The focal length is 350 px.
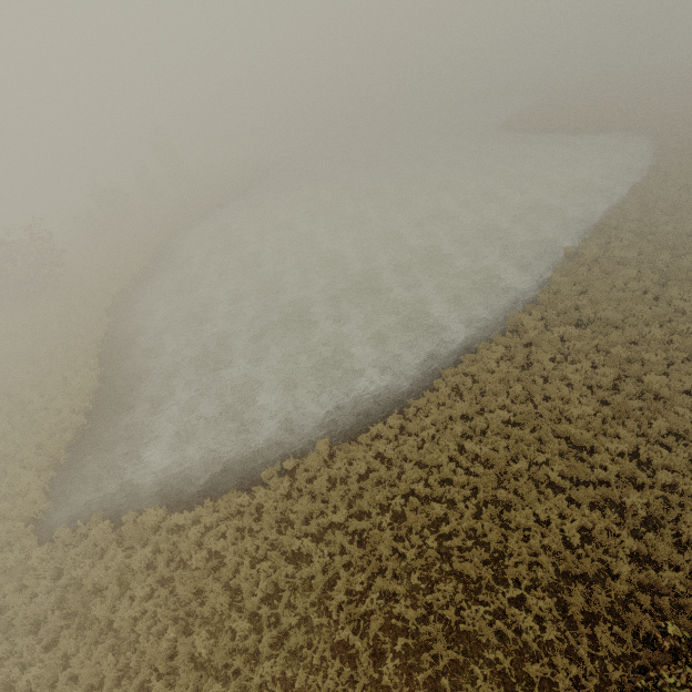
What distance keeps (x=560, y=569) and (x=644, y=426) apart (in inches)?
237

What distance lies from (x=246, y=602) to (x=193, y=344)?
1468 centimetres

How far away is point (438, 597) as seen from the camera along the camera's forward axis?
30.3ft

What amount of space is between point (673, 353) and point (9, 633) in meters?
24.0

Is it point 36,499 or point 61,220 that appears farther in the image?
point 61,220

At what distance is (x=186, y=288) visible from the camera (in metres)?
26.9

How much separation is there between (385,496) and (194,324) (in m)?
16.8

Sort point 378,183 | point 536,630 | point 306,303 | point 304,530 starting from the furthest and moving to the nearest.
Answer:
1. point 378,183
2. point 306,303
3. point 304,530
4. point 536,630

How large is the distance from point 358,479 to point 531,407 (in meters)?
6.74

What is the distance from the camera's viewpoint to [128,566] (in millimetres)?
11432

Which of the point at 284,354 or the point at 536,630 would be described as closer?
the point at 536,630

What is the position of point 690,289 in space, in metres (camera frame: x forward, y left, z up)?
(16.20, -15.76, 2.58)

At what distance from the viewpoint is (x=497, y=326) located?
17.1m

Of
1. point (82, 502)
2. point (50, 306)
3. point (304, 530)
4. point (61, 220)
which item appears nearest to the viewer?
point (304, 530)

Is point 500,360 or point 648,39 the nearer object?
point 500,360

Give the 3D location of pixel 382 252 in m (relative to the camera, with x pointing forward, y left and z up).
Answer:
(26.23, -2.66, 6.96)

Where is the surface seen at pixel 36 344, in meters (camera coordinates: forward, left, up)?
(24.03, 20.94, 0.14)

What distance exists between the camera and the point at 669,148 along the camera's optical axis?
3037 centimetres
